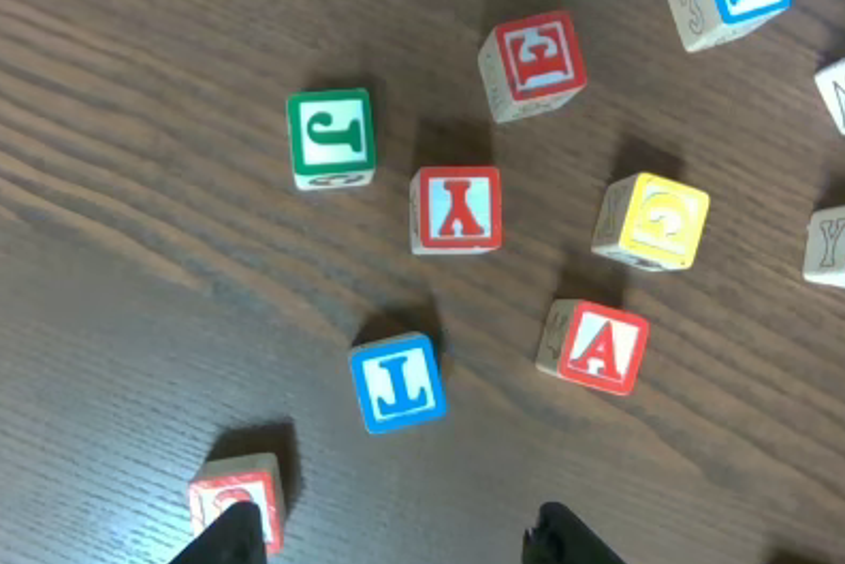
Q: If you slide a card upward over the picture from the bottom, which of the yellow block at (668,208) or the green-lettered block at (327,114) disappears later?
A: the green-lettered block
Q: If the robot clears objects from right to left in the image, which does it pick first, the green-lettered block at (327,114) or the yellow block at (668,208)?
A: the yellow block
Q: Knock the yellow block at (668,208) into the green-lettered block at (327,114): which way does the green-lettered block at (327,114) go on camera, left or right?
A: left
